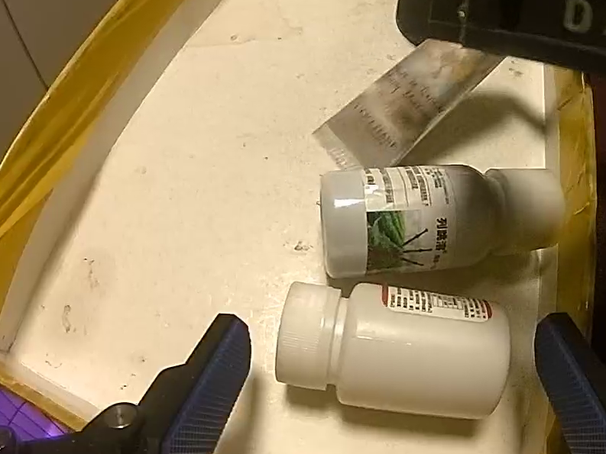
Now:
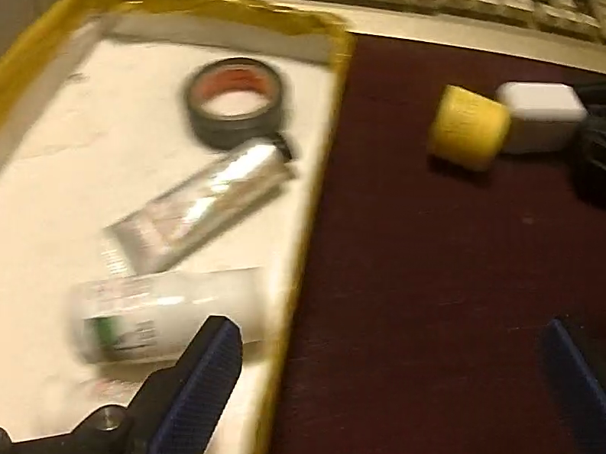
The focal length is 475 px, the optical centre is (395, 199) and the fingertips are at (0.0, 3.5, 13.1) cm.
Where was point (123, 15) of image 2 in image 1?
out of view
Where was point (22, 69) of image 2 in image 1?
out of view
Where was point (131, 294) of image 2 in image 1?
[411, 186]
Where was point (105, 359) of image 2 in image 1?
[378, 265]
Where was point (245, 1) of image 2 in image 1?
out of view
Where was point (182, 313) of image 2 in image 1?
[475, 211]
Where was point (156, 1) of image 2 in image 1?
out of view
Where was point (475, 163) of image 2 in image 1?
out of view
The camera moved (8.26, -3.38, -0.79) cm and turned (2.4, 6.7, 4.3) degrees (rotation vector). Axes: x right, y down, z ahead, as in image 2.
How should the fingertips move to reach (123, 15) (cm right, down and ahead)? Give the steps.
In image 1: out of view, so can't triangulate
Depth by eye: about 25.3 cm
Right of the camera: about -17.6 cm
Down from the camera: about -11.9 cm
From the fingertips = (right, down, depth) - fingertips = (-17.6, -11.9, 25.3) - (0.0, 3.5, 13.1) = (-17.6, -15.4, 12.2) cm
If I closed now, would that point be between the fingertips? no
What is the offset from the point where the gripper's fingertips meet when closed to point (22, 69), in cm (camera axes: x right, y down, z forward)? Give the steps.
In image 1: out of view, so can't triangulate
Depth by eye: about 19.4 cm
Right of the camera: about -20.6 cm
Down from the camera: about -7.2 cm
From the fingertips = (right, down, depth) - fingertips = (-20.6, -7.2, 19.4) - (0.0, 3.5, 13.1) = (-20.6, -10.7, 6.3) cm
If I closed now, would that point be between the fingertips? no
